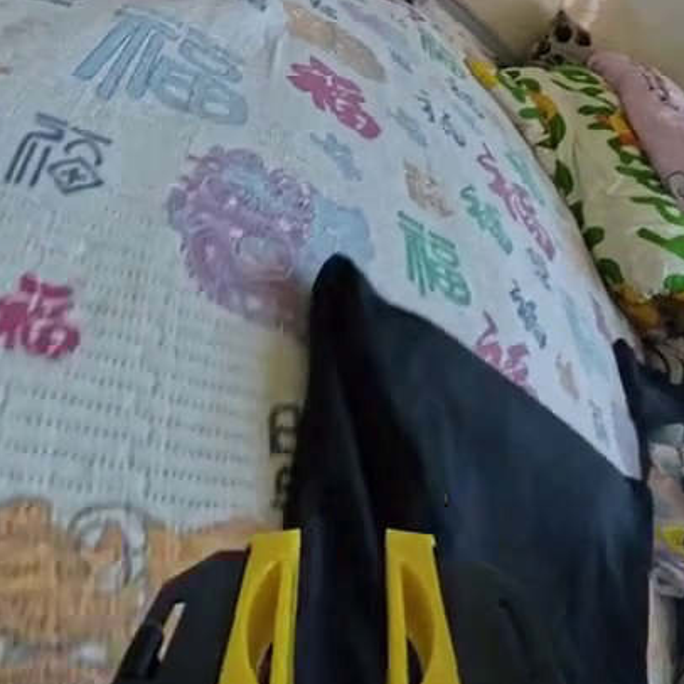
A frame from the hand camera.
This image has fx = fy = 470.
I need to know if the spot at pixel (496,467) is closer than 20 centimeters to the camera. No
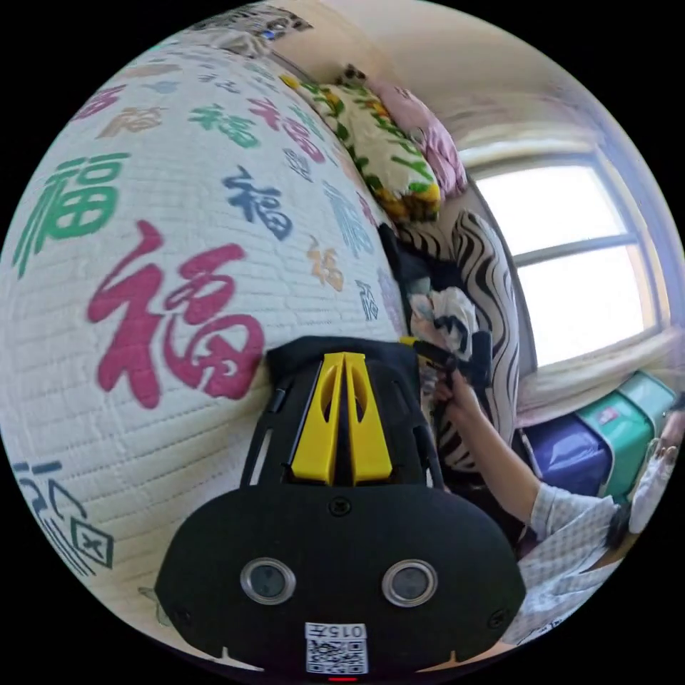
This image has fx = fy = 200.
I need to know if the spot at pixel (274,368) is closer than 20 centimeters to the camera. Yes
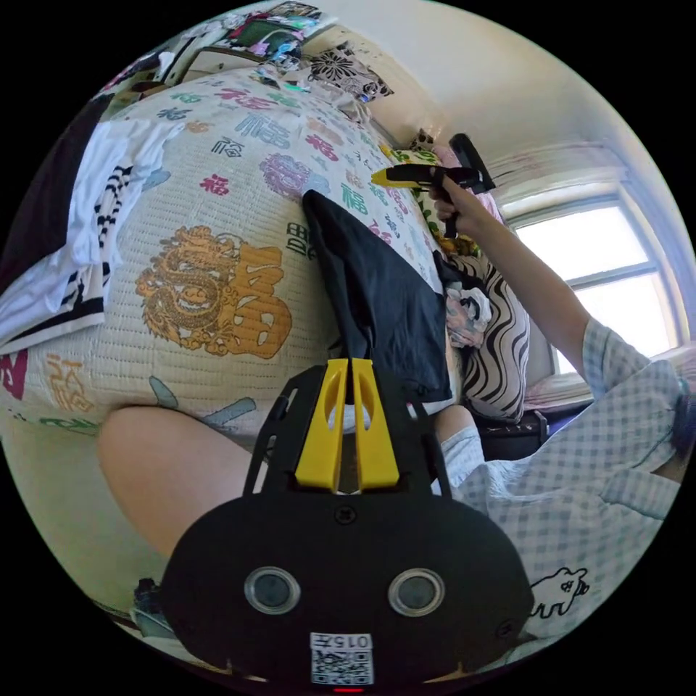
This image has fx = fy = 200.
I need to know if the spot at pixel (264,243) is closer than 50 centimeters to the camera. Yes
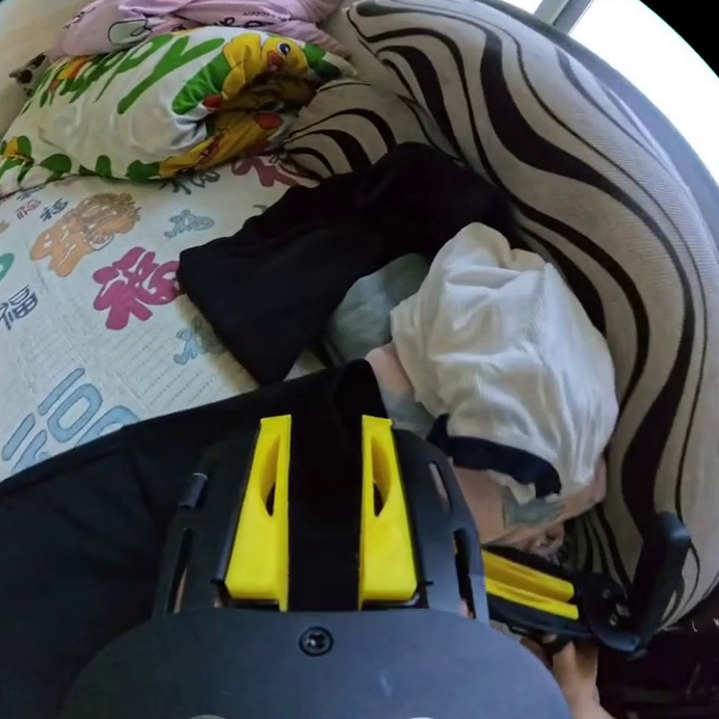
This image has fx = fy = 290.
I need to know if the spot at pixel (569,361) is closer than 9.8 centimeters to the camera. No
